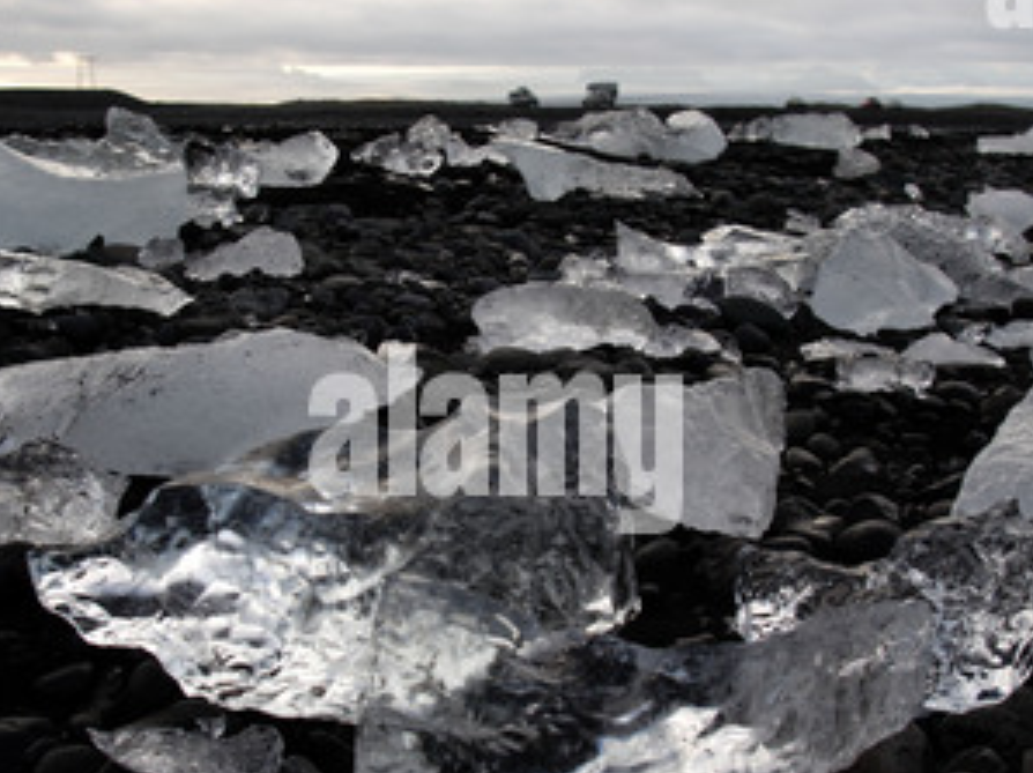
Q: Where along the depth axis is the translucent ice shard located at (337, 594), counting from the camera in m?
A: 1.27
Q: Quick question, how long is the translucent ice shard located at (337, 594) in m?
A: 0.41
